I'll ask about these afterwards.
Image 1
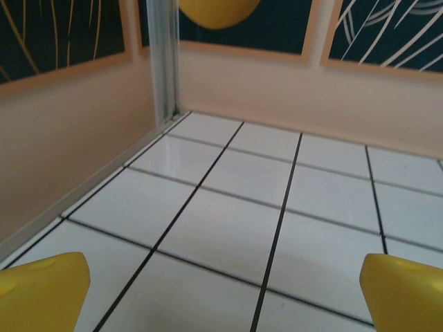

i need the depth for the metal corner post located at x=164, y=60 19.5 inches
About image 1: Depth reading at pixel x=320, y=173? 14.1 inches
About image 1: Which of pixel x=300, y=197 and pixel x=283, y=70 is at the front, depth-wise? pixel x=300, y=197
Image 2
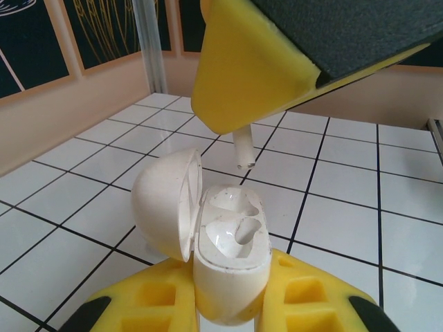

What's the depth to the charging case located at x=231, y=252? 2.8 inches
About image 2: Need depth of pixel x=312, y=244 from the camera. 13.2 inches
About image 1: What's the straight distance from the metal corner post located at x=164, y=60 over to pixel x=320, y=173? 13.3 inches
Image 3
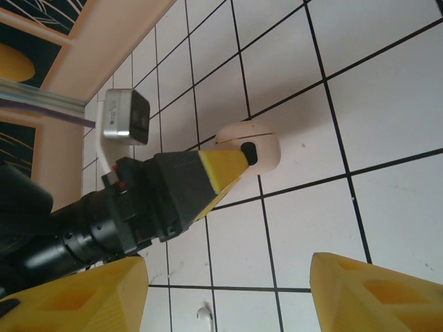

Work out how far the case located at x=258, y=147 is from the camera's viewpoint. 8.5 inches
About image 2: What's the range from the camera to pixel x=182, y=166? 3.0 inches
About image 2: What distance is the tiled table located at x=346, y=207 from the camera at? 15.2 inches
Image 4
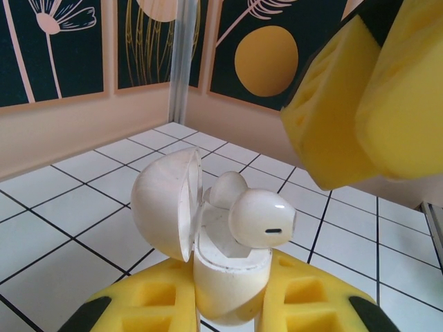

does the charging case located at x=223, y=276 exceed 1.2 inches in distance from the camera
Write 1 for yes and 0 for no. 1
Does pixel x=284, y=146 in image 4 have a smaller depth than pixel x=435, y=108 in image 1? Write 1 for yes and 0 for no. 0
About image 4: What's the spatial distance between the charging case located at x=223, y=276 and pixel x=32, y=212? 17.9 inches
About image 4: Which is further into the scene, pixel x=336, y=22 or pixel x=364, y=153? pixel x=336, y=22
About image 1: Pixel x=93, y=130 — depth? 15.0 inches
